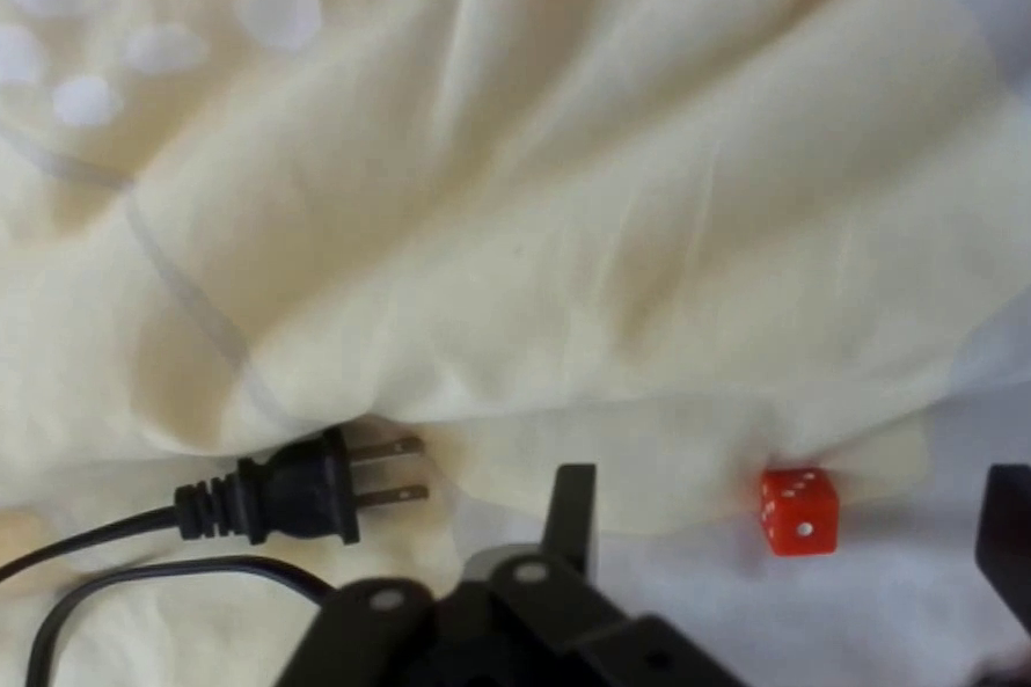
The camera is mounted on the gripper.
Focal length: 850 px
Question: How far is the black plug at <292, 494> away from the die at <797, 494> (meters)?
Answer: Around 0.112 m.

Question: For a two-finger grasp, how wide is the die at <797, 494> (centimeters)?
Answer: Around 1.7 cm.

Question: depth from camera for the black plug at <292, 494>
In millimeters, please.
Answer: Around 185 mm.

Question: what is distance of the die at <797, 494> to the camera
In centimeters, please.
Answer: Around 19.4 cm.

